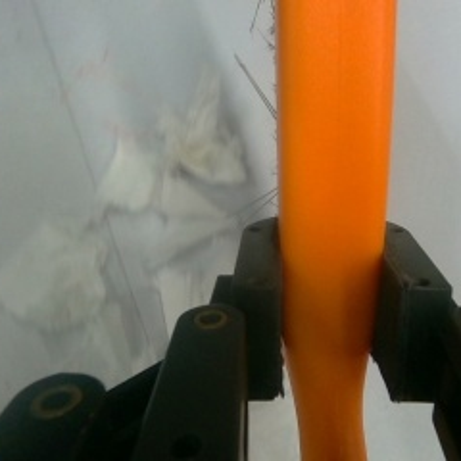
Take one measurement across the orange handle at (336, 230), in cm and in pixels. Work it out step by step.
True size ≈ 2.1 cm
Edge pixels: (281, 230), (383, 230)
Size in the image = 383 - 281 = 102 px
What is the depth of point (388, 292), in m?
0.083
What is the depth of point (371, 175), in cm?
8.2
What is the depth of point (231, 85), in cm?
21.3
